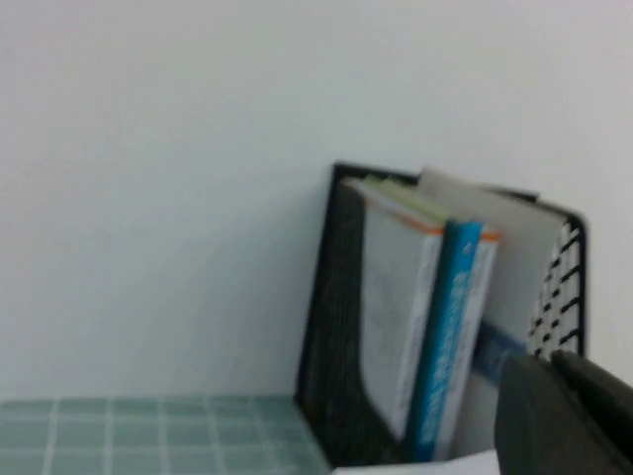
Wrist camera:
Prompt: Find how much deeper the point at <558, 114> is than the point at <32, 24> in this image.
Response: 183 millimetres

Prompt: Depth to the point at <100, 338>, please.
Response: 580 millimetres

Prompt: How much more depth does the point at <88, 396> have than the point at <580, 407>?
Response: 499 millimetres

